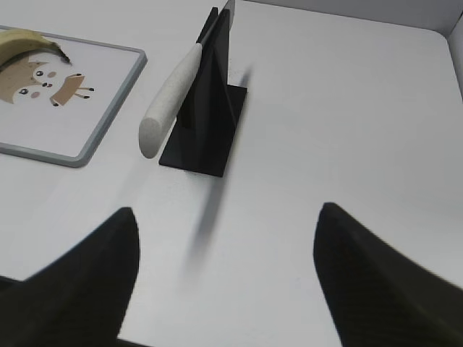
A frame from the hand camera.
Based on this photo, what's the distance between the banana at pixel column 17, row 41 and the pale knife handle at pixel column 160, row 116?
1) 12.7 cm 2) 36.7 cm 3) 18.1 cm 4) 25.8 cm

2

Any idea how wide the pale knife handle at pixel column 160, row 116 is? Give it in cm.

2.1 cm

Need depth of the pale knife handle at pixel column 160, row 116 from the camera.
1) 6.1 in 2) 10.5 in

2

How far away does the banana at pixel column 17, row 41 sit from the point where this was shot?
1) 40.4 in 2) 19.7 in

2

